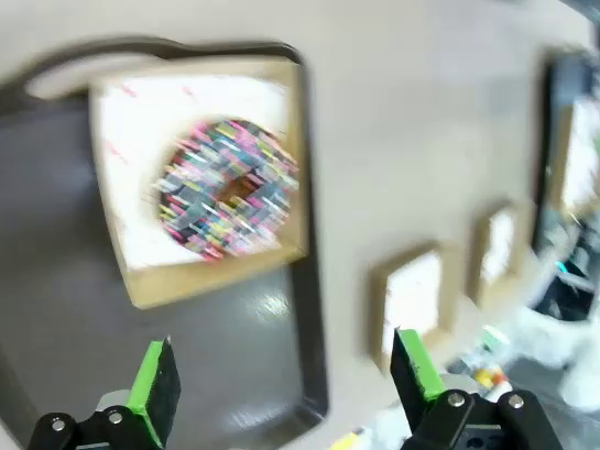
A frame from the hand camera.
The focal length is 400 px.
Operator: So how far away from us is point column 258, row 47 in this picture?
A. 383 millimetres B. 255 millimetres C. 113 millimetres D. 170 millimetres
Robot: B. 255 millimetres
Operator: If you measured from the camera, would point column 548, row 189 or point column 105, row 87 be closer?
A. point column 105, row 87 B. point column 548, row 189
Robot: A. point column 105, row 87
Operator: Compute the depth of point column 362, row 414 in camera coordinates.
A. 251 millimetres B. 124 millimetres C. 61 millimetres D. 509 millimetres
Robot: D. 509 millimetres
